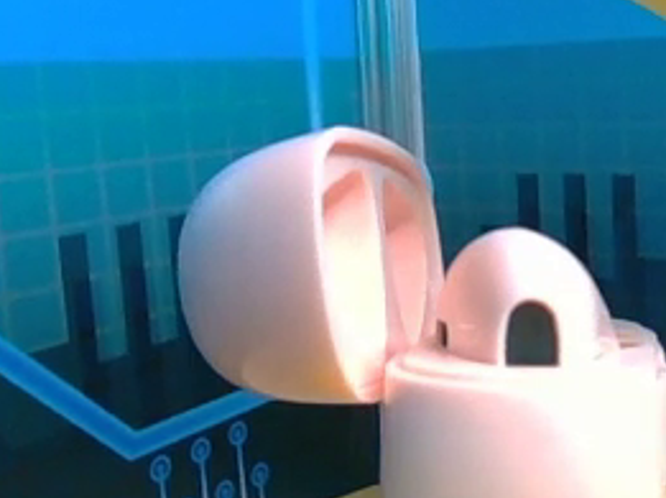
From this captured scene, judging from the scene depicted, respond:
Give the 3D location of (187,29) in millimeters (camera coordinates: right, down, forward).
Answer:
(-99, -154, 716)

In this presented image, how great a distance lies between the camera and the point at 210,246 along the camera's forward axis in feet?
0.252

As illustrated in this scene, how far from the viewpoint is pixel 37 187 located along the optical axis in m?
0.638

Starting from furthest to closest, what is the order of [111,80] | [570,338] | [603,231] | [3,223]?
[603,231], [111,80], [3,223], [570,338]

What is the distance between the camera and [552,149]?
794 millimetres

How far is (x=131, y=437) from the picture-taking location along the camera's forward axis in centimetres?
70.2

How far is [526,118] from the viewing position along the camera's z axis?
31.58 inches

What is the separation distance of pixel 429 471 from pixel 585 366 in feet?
0.039

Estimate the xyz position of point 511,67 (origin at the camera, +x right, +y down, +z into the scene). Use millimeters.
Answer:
(147, -149, 803)

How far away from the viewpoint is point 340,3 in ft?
2.737

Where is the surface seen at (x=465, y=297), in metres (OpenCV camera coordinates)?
(0.009, 0.003, 0.067)

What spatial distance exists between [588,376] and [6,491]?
0.623m

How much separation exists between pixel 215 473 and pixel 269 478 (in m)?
0.058

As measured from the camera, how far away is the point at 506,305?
65 mm

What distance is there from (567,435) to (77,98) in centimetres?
62.9

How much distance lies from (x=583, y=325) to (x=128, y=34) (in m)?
0.649

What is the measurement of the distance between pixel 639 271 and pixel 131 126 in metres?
0.393

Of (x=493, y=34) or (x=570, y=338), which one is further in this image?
(x=493, y=34)

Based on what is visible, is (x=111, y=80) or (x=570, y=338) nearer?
(x=570, y=338)

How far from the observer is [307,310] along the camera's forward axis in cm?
6.8

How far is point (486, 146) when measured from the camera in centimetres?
83.1

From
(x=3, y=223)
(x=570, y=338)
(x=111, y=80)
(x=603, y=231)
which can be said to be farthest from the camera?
(x=603, y=231)
